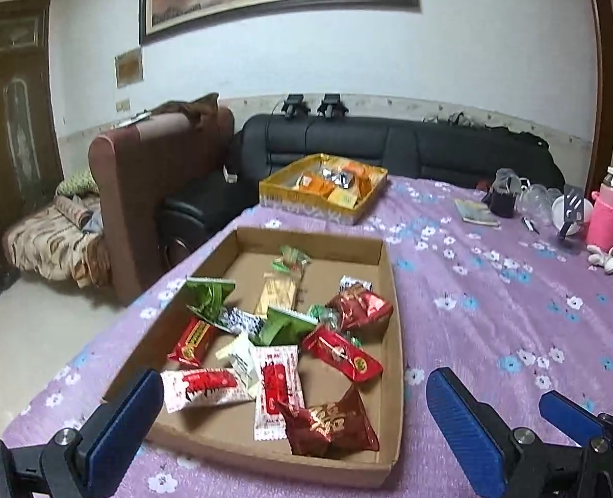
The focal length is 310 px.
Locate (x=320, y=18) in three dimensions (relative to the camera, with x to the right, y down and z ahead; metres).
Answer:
(0.092, -1.361, 1.487)

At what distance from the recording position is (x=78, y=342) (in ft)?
4.09

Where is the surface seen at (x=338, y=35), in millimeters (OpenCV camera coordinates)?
(194, -1242, 1518)

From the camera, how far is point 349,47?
1.54 meters

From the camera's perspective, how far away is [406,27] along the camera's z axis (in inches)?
54.67

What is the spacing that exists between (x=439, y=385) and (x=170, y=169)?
1.53 meters

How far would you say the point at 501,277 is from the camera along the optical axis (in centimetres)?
38.0

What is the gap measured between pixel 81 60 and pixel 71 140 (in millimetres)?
812

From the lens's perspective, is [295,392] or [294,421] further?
[295,392]

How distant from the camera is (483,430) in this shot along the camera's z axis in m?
0.07

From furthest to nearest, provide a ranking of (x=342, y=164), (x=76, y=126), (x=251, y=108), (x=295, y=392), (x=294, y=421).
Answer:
(x=76, y=126) > (x=251, y=108) > (x=342, y=164) > (x=295, y=392) > (x=294, y=421)

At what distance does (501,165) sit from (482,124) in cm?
32.0

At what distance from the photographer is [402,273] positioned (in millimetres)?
397

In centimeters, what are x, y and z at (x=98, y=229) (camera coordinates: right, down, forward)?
(-107.2, -12.5, 137.5)

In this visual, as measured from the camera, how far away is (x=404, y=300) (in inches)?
13.58

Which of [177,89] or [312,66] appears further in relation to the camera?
[177,89]

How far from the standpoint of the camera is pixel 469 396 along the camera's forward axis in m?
0.08

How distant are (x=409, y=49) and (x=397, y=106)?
36.5 centimetres

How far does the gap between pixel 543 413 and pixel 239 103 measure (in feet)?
6.88

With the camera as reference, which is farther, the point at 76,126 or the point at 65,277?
the point at 76,126

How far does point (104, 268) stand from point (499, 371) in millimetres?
1648

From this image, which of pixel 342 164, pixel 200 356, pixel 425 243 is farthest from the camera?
pixel 342 164

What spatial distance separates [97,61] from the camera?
1904 millimetres
